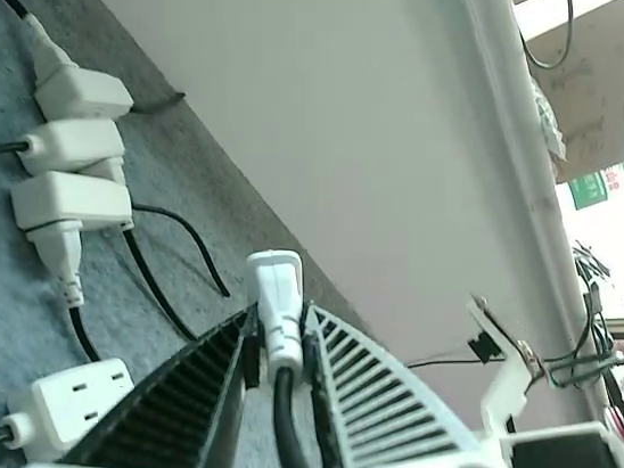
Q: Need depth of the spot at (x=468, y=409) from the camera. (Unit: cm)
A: 86.3 cm
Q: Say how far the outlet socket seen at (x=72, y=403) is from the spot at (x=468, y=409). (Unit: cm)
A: 79.1 cm
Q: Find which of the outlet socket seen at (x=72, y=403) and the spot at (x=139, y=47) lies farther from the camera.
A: The spot at (x=139, y=47)
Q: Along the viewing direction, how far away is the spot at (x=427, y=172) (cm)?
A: 53.3 cm
